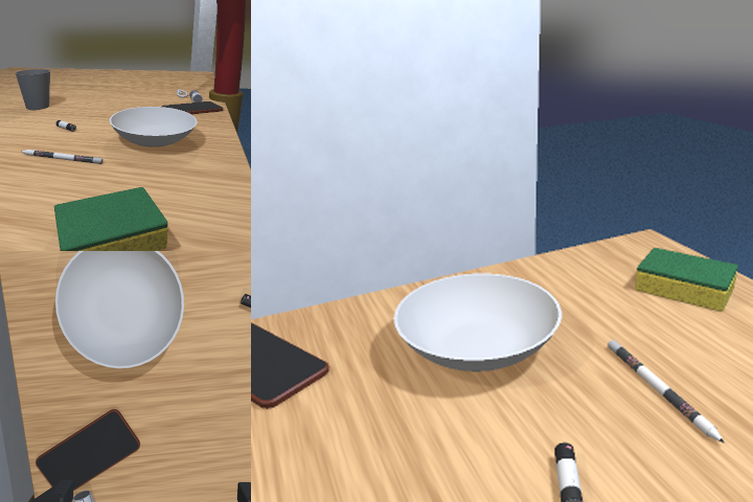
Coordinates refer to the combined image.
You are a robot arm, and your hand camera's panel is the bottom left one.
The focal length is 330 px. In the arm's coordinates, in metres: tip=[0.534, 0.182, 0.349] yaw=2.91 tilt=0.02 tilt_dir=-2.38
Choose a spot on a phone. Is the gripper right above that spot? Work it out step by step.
Phone: at (89, 451)
Going straight down, the gripper lands at: (153, 376)
Gap right in the image ≈ -0.088 m
Gap up in the image ≈ -0.105 m
Image right, in the arm's axes = (cos(yaw), sin(yaw)) = (cos(2.91), sin(2.91)) = (-0.973, 0.230)
Image up, in the arm's axes = (-sin(yaw), cos(yaw)) = (-0.230, -0.973)
Move = gap right · image right + gap up · image up = -0.088 · (-0.973, 0.230) + (-0.105) · (-0.230, -0.973) = (0.110, 0.082) m
New position = tip + move = (0.534, 0.182) + (0.110, 0.082) = (0.644, 0.264) m
Length of the move = √(0.110² + 0.082²) = 0.137 m
Lined up (within 0.02 m)? 0.137 ≥ 0.02, so no
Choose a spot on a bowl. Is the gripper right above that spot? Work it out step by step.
Bowl: at (119, 306)
Going straight down, the gripper lands at: (153, 376)
Gap right in the image ≈ -0.045 m
Gap up in the image ≈ 0.095 m
Image right, in the arm's axes = (cos(yaw), sin(yaw)) = (cos(2.91), sin(2.91)) = (-0.973, 0.230)
Image up, in the arm's axes = (-sin(yaw), cos(yaw)) = (-0.230, -0.973)
Move = gap right · image right + gap up · image up = -0.045 · (-0.973, 0.230) + 0.095 · (-0.230, -0.973) = (0.022, -0.103) m
New position = tip + move = (0.534, 0.182) + (0.022, -0.103) = (0.556, 0.079) m
Length of the move = √(0.022² + (-0.103)²) = 0.105 m
Lined up (within 0.02 m)? 0.105 ≥ 0.02, so no
